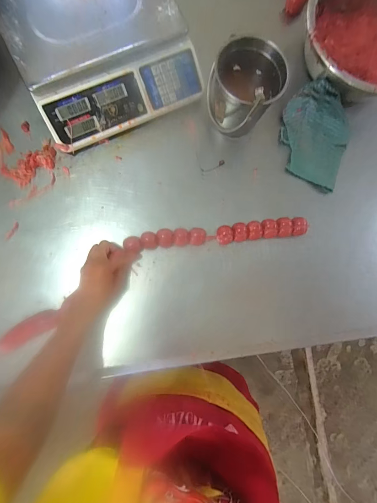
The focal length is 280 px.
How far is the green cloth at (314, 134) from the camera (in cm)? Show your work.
Opposite edges: (327, 79), (296, 177)
Real size ≈ 22.4 cm
Apparent size = sqrt((327 - 296)^2 + (177 - 79)^2) = 103 px
Distance = focal length * real size / apparent size = 280 * 22.4 / 103 = 60.9 cm
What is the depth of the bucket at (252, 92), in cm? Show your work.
Opposite edges: (244, 36), (244, 134)
Real size ≈ 19.3 cm
Apparent size = 134 - 36 = 98 px
Distance = focal length * real size / apparent size = 280 * 19.3 / 98 = 55.1 cm
